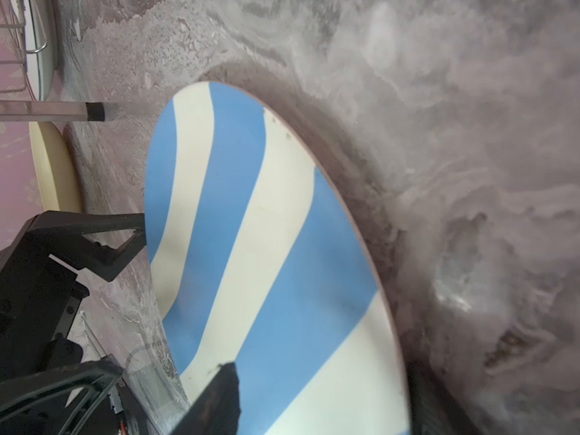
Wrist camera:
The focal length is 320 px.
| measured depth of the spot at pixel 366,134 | 3.7 inches |
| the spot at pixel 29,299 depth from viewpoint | 9.1 inches |
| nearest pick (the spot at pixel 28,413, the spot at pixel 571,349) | the spot at pixel 571,349 |
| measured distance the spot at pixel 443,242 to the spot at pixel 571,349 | 1.3 inches |
